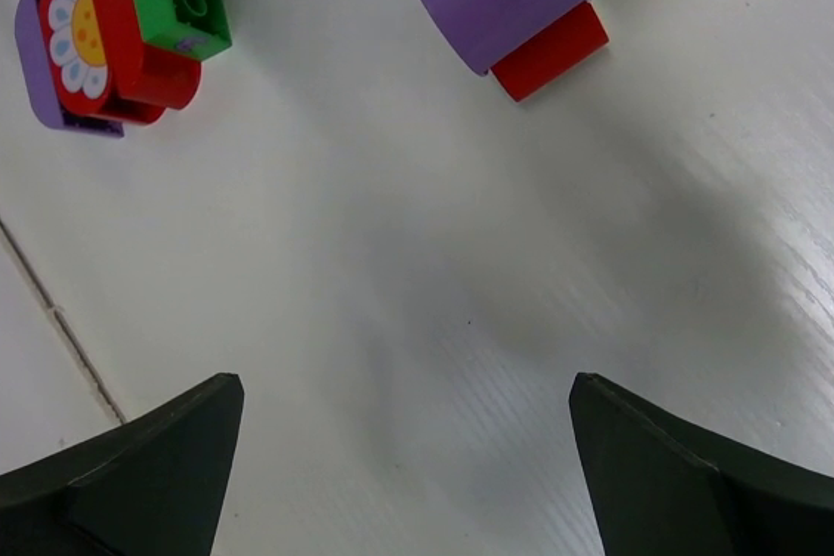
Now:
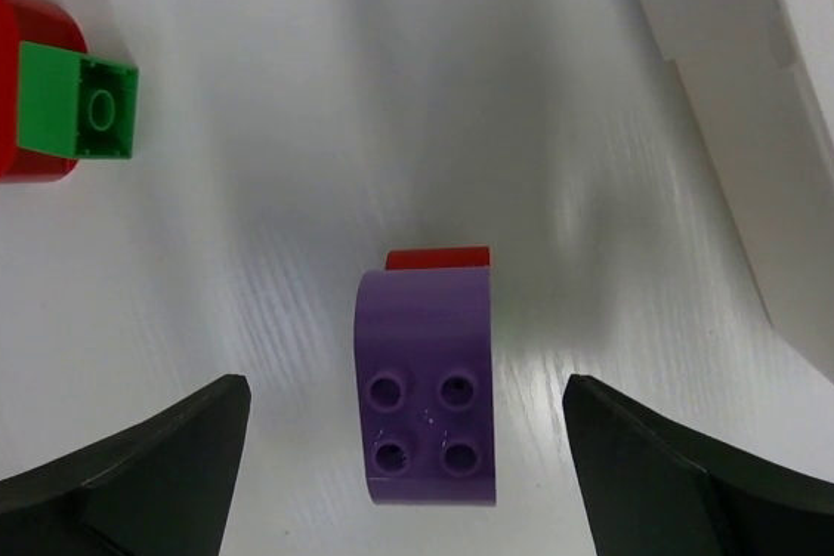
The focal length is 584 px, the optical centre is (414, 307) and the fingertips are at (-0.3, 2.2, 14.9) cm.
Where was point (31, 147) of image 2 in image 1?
[152, 39]
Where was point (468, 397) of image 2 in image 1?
out of view
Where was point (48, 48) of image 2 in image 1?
out of view
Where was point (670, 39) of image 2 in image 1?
out of view
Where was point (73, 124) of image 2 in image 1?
[172, 6]
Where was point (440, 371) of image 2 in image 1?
out of view
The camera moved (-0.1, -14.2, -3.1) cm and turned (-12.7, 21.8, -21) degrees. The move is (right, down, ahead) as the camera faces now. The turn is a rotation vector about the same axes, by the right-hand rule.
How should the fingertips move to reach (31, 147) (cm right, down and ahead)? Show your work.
Same point in image 1: (152, 39)
Lens distortion: small
With the camera's turn undone = (152, 39) rotated by (12.7, -21.8, 21) degrees = (-54, -428)
Shift in y = -428 - 147 = -575 px
Pixels from centre = -428 - 307 = -735 px
Depth = (focal length × move down - pixels from centre × move ahead) / shift = (584 × (-14.2) - (-735) × (-3.1)) / (-575) = (-8292.8 - 2278.5) / (-575) = -10571.3 / (-575) = 18.4 cm
Right of the camera = (x - centre x) × depth / focal length = (31 - 414) × 18.4 / 584 = -12.1 cm
Down from the camera = (y - centre y) × depth / focal length = (147 - 307) × 18.4 / 584 = -5.0 cm
From the fingertips = (right, down, depth) - fingertips = (-12.1, -5.0, 18.4) - (-0.3, 2.2, 14.9) = (-11.8, -7.2, 3.5) cm
Would closing now pinch that exact spot? no
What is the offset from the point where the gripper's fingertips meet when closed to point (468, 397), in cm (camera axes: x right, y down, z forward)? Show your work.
Same point in image 1: out of view, so can't triangulate
Depth by eye ≈ 13.3 cm
Right of the camera = (x - centre x) × depth / focal length = (468 - 414) × 13.3 / 584 = 1.2 cm
Down from the camera = (y - centre y) × depth / focal length = (397 - 307) × 13.3 / 584 = 2.0 cm
From the fingertips = (right, down, depth) - fingertips = (1.2, 2.0, 13.3) - (-0.3, 2.2, 14.9) = (1.5, -0.2, -1.6) cm
Would closing now pinch that exact spot? maybe
